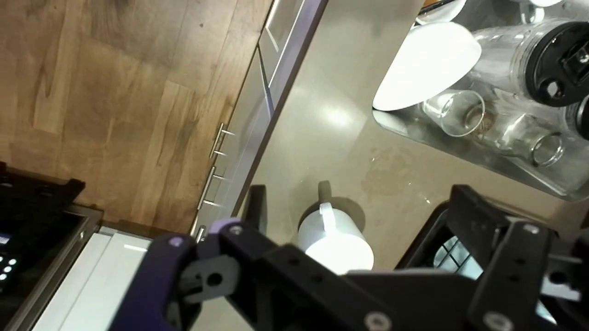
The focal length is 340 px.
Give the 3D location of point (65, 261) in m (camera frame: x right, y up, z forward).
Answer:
(-0.803, -0.333, 1.175)

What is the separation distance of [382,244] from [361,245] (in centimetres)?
10.9

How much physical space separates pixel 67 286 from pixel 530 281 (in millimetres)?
1381

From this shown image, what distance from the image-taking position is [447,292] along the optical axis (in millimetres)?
89

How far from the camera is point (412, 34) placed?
449mm

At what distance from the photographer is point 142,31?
115.3cm

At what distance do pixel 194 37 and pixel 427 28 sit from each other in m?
0.943

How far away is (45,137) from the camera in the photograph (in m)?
1.276

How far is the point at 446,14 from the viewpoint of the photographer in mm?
467

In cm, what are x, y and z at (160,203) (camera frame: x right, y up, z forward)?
(-59.3, -16.2, 147.1)

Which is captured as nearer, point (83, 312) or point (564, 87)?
point (564, 87)

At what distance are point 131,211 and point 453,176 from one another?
139.3 centimetres

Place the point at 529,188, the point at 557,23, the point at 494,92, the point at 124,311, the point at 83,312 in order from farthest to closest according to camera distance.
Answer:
the point at 83,312 → the point at 494,92 → the point at 529,188 → the point at 557,23 → the point at 124,311

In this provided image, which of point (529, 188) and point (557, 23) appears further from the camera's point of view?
point (529, 188)

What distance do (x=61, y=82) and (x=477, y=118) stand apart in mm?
1317

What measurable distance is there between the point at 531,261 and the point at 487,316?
3.1 centimetres

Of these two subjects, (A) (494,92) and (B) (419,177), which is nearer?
(B) (419,177)

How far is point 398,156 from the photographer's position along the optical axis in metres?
0.429

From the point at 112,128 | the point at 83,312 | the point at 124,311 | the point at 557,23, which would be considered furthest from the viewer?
the point at 112,128

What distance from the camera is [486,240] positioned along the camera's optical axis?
0.129 meters

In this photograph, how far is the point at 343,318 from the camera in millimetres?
71

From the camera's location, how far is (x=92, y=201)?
142.4 cm

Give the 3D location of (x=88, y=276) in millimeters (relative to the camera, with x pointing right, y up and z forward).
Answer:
(-732, -390, 1189)
